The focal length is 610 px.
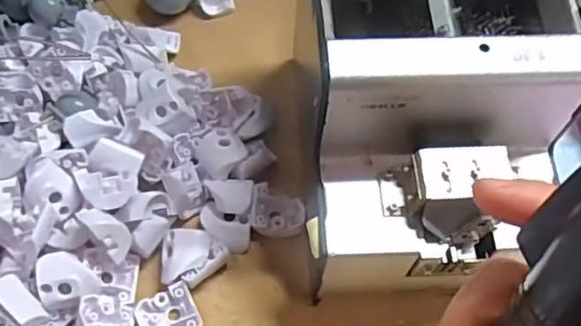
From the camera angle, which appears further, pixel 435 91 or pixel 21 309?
pixel 21 309

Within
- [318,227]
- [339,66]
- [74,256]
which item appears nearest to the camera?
[339,66]

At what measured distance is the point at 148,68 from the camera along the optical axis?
1.372ft

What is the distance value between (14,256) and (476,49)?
0.265m

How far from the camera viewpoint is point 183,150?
39.3cm

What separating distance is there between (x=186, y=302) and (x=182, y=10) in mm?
233

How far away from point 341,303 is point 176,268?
9.8 cm

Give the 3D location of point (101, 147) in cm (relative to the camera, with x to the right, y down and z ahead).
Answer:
(-11.5, -0.9, 37.6)

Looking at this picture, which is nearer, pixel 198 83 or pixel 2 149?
pixel 2 149

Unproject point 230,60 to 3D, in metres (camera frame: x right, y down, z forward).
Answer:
(-0.044, -0.074, 0.451)

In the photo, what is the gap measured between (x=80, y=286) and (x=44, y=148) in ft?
0.290

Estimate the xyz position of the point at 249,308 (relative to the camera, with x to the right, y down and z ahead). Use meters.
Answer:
(-0.024, 0.086, 0.357)

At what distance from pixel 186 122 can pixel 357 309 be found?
15.6cm

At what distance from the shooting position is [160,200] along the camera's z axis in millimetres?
353

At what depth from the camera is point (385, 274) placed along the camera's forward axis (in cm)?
35.8

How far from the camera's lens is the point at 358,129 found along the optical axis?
1.069 feet

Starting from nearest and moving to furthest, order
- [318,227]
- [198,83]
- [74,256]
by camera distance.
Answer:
1. [318,227]
2. [74,256]
3. [198,83]

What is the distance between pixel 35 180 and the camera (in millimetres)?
349

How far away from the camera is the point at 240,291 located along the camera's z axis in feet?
1.191

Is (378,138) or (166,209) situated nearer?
(378,138)

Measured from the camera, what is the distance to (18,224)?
344mm

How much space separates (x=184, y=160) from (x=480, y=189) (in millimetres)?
252

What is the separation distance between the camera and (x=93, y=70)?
41.7 cm
